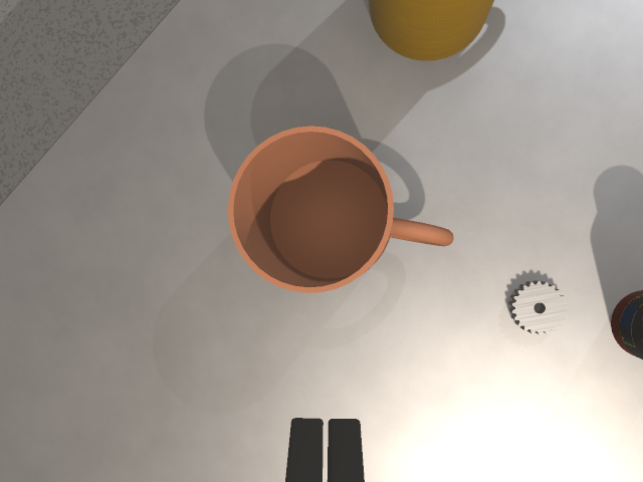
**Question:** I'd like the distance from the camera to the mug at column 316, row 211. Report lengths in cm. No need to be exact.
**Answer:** About 41cm.

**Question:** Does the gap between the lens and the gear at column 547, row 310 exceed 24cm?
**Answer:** Yes.

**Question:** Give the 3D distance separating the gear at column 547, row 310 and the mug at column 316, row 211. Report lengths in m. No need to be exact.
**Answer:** About 0.17m.

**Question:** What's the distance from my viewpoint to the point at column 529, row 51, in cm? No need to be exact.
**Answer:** About 40cm.

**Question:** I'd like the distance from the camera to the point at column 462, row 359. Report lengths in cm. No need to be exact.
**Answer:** About 40cm.

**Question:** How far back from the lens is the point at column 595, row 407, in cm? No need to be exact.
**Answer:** About 39cm.

